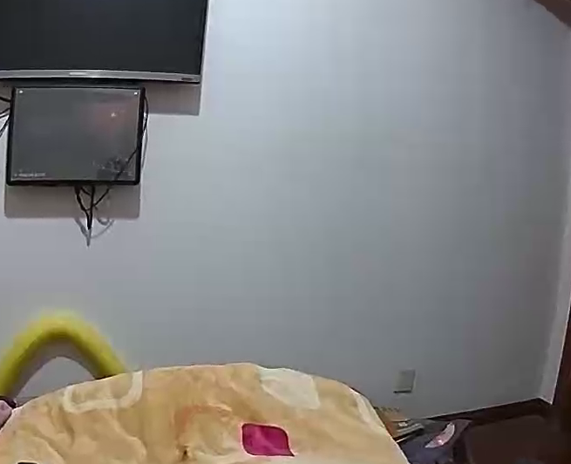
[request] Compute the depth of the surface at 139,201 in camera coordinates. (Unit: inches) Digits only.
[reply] 62.4
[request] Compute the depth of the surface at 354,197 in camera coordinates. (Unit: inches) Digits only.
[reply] 72.7
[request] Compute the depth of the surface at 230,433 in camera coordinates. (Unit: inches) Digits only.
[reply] 33.1
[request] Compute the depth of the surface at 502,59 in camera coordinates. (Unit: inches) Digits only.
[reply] 80.6
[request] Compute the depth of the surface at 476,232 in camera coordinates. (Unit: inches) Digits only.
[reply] 81.4
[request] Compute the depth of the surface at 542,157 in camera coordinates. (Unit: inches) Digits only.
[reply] 85.7
